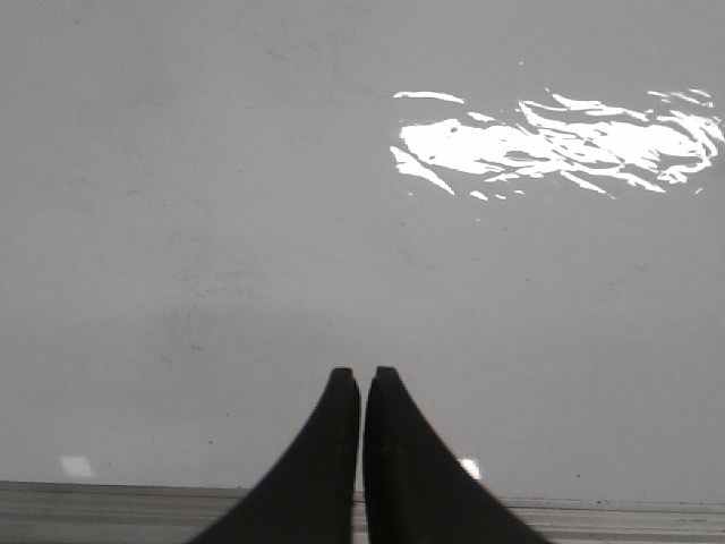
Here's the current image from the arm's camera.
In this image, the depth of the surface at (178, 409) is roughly 195 mm.
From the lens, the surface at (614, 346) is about 195 mm away.
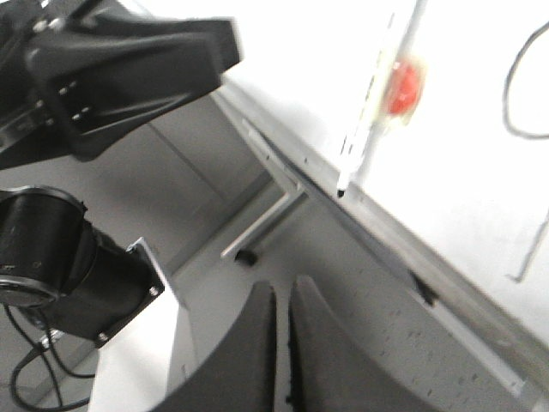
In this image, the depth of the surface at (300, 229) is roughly 1349 mm.
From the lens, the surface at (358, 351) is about 77 mm away.
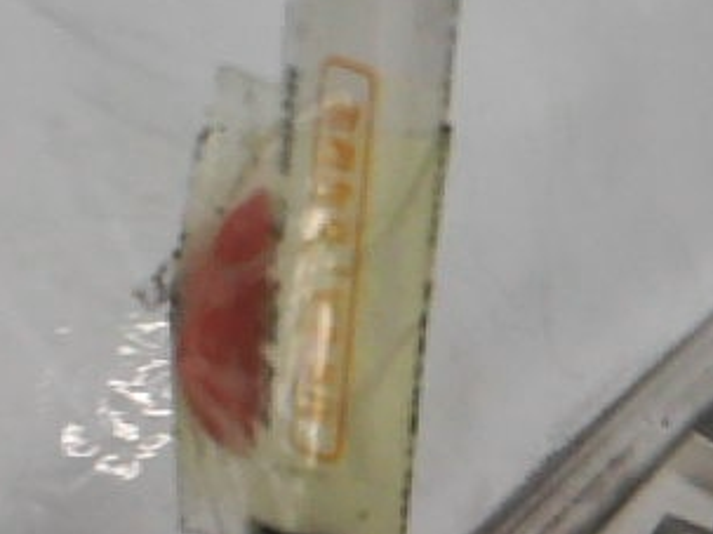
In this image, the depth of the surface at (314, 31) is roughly 88 mm.
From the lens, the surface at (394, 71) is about 87 mm away.
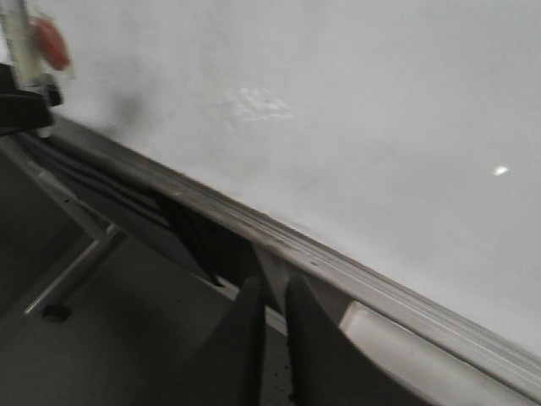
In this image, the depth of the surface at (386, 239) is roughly 237 mm.
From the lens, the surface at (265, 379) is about 1015 mm away.
